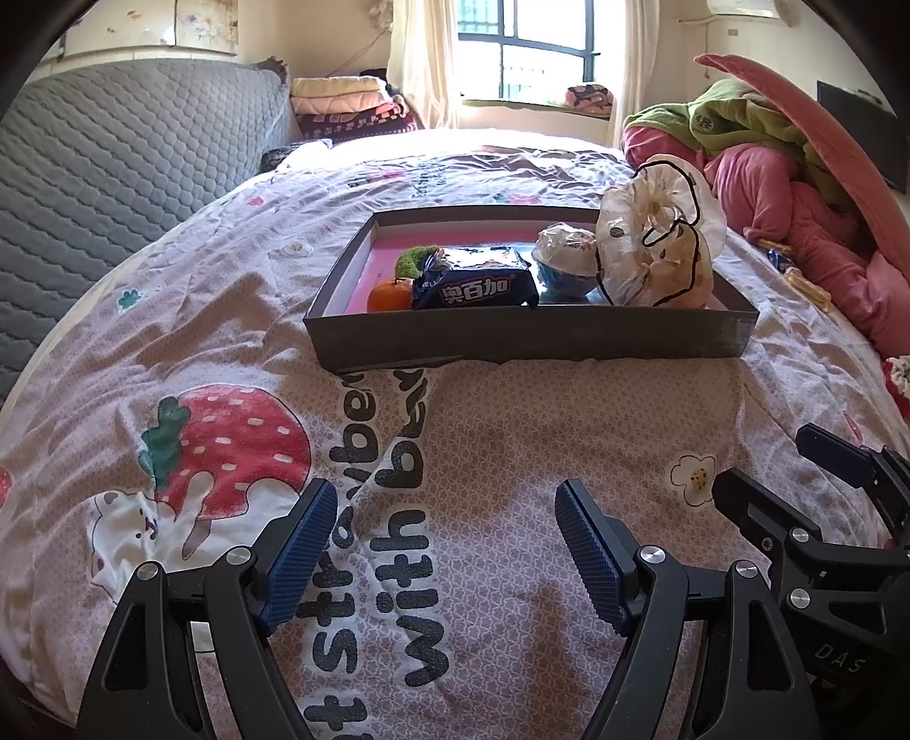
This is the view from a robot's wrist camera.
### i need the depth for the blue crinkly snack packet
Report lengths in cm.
16.8 cm.

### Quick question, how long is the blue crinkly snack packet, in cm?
6.0 cm.

